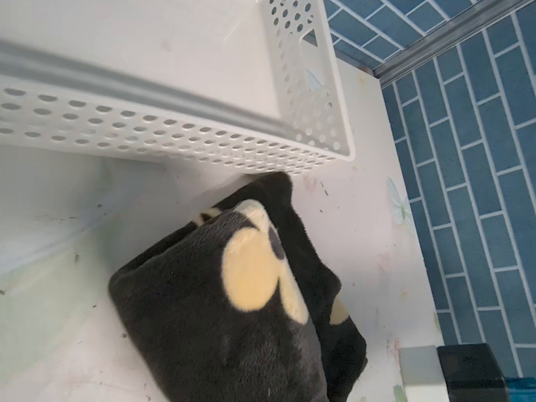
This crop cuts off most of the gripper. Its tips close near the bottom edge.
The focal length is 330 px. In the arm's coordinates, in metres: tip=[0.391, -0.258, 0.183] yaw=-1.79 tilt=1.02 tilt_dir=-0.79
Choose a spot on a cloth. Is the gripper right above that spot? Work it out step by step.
Cloth: pixel (241, 328)
Where the gripper would land: (75, 364)
Error right in the picture ≈ 0.061 m
Error up in the picture ≈ 0.021 m
Picture right, in the arm's axes = (cos(yaw), sin(yaw)) = (cos(-1.79), sin(-1.79)) = (-0.217, -0.976)
Picture up, in the arm's axes = (-sin(yaw), cos(yaw)) = (0.976, -0.217)
Move = error right × picture right + error up × picture up = 0.061 × (-0.217, -0.976) + 0.021 × (0.976, -0.217) = (0.007, -0.064) m
Goal = tip + move = (0.391, -0.258) + (0.007, -0.064) = (0.398, -0.322) m
Distance to move = √(0.007² + (-0.064)²) = 0.064 m
Lined up (within 0.02 m)? 0.064 ≥ 0.02, so no
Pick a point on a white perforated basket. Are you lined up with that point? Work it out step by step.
White perforated basket: pixel (130, 35)
Where the gripper would land: (75, 364)
Error right in the picture ≈ 0.003 m
Error up in the picture ≈ 0.254 m
Picture right, in the arm's axes = (cos(yaw), sin(yaw)) = (cos(-1.79), sin(-1.79)) = (-0.217, -0.976)
Picture up, in the arm's axes = (-sin(yaw), cos(yaw)) = (0.976, -0.217)
Move = error right × picture right + error up × picture up = 0.003 × (-0.217, -0.976) + 0.254 × (0.976, -0.217) = (0.247, -0.058) m
Goal = tip + move = (0.391, -0.258) + (0.247, -0.058) = (0.638, -0.316) m
Distance to move = √(0.247² + (-0.058)²) = 0.254 m
Lined up (within 0.02 m)? 0.254 ≥ 0.02, so no
